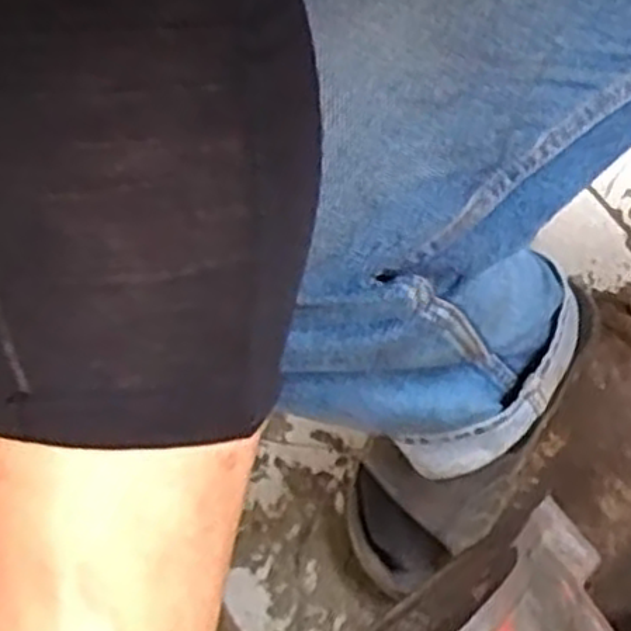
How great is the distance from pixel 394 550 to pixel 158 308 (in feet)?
1.71

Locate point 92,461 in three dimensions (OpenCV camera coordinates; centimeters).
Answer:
(-5.1, 3.3, 22.9)

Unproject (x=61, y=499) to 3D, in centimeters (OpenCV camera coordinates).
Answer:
(-5.7, 4.2, 22.9)

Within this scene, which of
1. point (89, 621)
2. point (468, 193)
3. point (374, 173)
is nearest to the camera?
point (89, 621)

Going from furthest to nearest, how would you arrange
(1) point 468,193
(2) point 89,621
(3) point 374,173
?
(1) point 468,193, (3) point 374,173, (2) point 89,621

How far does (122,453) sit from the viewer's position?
23.1 cm

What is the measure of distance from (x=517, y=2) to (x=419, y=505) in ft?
1.46

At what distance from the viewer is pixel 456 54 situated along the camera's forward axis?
31.0 cm

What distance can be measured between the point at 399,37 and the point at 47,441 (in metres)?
0.17

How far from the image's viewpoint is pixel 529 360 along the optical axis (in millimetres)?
602

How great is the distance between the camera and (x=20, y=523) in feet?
0.76

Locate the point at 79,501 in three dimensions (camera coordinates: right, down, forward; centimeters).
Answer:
(-5.3, 4.2, 22.9)

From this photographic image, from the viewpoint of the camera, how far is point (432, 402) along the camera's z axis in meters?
0.54

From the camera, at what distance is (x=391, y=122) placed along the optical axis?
0.30m

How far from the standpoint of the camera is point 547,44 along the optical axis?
12.91 inches

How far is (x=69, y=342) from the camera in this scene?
0.738 feet

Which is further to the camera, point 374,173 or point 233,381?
point 374,173

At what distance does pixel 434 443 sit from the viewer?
60.2 cm

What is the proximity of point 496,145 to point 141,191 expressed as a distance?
0.16m

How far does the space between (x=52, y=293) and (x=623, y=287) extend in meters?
0.62

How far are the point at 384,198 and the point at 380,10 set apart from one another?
0.06 m

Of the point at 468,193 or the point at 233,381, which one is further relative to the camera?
the point at 468,193
